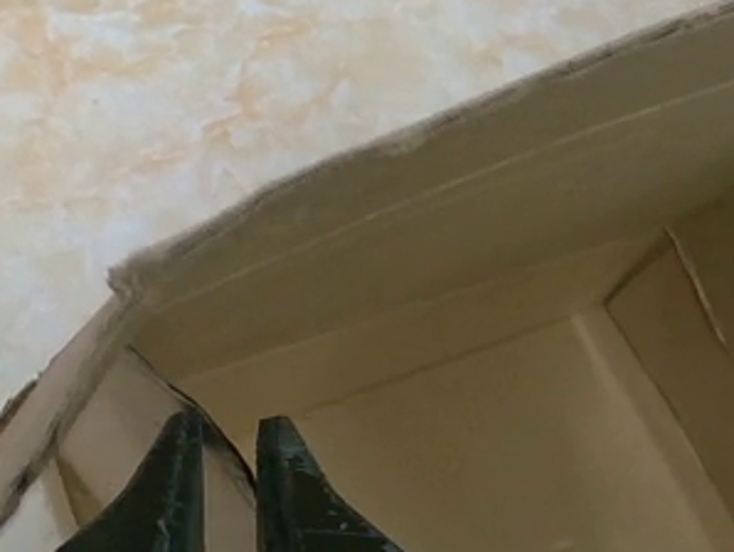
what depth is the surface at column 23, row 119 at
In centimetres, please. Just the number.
41.6

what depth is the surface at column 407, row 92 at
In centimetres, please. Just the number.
47.6

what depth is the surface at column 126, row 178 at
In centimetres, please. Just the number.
41.5

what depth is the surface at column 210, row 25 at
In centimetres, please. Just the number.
46.6

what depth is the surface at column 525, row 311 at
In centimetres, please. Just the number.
39.4

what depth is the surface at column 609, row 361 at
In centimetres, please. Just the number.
41.9

